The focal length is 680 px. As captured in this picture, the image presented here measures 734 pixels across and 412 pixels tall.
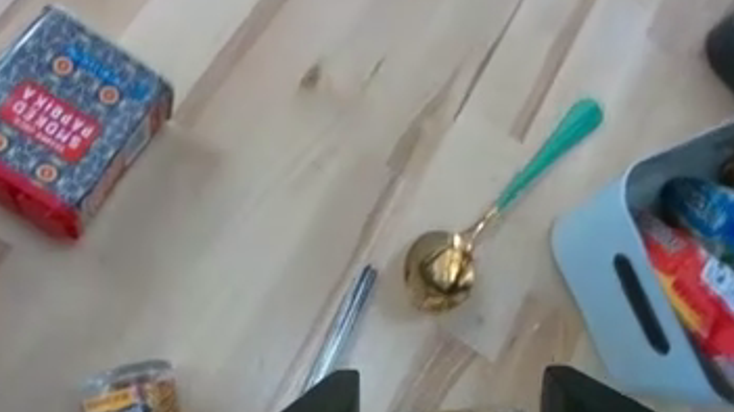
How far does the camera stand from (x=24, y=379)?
305 mm

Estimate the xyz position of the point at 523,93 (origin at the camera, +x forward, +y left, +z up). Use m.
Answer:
(0.434, -0.099, 0.071)

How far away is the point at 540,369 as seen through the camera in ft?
1.254

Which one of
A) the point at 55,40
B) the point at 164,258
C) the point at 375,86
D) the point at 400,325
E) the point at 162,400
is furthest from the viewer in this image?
the point at 375,86

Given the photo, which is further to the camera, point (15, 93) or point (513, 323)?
point (513, 323)

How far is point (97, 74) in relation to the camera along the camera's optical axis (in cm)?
30.9

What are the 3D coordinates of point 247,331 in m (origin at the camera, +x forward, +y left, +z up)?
(0.341, 0.060, -0.064)

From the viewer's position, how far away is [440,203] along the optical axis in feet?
1.292

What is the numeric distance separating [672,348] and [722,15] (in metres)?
0.302

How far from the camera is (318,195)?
1.223 ft

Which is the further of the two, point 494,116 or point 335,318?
point 494,116

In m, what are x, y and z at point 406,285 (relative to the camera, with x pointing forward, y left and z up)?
(0.349, -0.021, -0.041)

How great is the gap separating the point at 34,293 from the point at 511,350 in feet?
0.817

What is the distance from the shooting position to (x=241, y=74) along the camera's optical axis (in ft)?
1.247

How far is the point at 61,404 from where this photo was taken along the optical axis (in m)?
0.306

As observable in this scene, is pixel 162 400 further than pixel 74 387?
No

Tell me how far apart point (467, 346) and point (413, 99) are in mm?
148

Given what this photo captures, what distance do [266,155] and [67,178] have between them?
4.23 inches

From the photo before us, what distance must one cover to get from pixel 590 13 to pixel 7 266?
1.271 ft

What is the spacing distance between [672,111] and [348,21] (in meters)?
0.233

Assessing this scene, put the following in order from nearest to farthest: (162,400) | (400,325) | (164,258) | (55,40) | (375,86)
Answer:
(162,400), (55,40), (164,258), (400,325), (375,86)

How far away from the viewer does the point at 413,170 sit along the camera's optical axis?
0.395m

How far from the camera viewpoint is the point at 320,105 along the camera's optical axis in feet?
1.277
